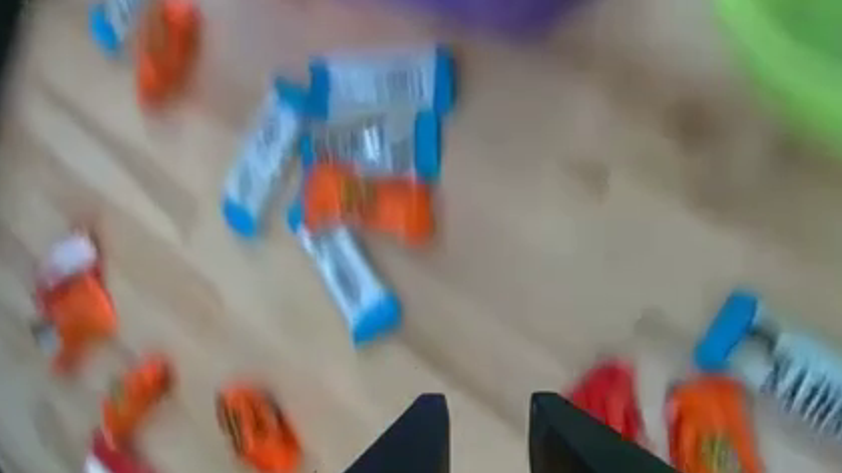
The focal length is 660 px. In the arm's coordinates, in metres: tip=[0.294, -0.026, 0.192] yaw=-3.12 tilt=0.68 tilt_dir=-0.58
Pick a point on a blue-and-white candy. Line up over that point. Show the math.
Blue-and-white candy: pixel (836, 389)
Going straight down, the gripper lands at: (722, 366)
Offset right in the picture ≈ 0.041 m
Offset up in the picture ≈ -0.008 m
Picture right, in the arm's axes = (cos(yaw), sin(yaw)) = (cos(-3.12), sin(-3.12)) = (-1.000, -0.022)
Picture up, in the arm's axes = (-sin(yaw), cos(yaw)) = (0.022, -1.000)
Move = offset right · picture right + offset up · picture up = 0.041 · (-1.000, -0.022) + (-0.008) · (0.022, -1.000) = (-0.041, 0.007) m
New position = tip + move = (0.294, -0.026) + (-0.041, 0.007) = (0.253, -0.019) m
Length of the move = √((-0.041)² + 0.007²) = 0.042 m
Already lined up (within 0.02 m)? 0.042 ≥ 0.02, so no
